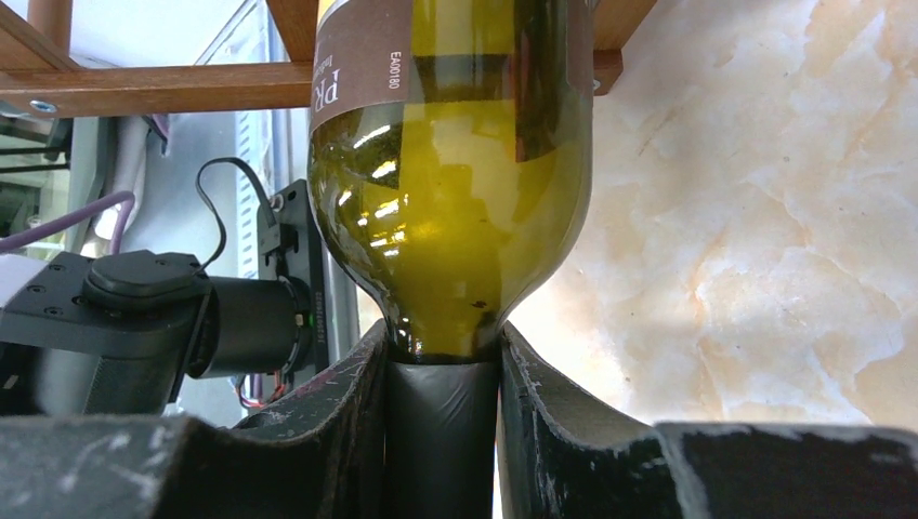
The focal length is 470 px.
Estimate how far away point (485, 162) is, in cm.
9.4
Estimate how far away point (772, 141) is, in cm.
15.3
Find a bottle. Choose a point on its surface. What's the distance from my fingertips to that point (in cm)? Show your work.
Where the fingertips would meet: at (446, 327), depth ≈ 14.9 cm
Bottle: at (450, 124), depth ≈ 9.4 cm
Forward = object depth − fingertip depth = 9.4 − 14.9 = -5.5 cm
Right of the fingertips ≈ 0.2 cm
Down from the fingertips ≈ -4.8 cm
Straight-line distance = √(forward² + right² + down²) = √((-5.5)² + 0.2² + (-4.8)²) = 7.3 cm
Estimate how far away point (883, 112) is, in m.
0.14
